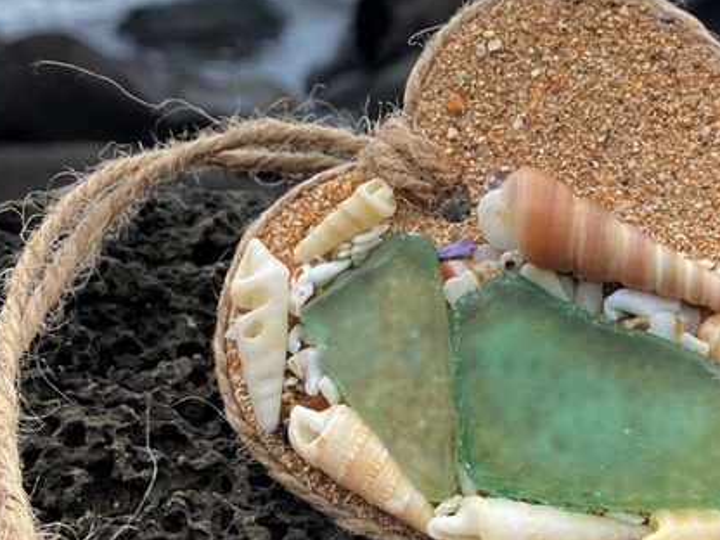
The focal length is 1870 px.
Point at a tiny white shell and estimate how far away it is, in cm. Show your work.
Pixel: (525, 528)
Opposite edges: (428, 527), (644, 533)
Span in the image = sqrt((644 - 428)**2 + (533 - 527)**2) = 216 px
True span ~ 2.8 cm
Depth = focal length * true span / span in the image = 1870 * 2.8 / 216 = 24.2 cm
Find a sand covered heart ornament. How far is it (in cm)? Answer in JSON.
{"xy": [549, 305], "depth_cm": 25.4}
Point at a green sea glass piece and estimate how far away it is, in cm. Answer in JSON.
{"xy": [610, 412], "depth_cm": 24.7}
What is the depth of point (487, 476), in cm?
24.6
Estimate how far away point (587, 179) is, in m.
0.261
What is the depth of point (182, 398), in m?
0.263
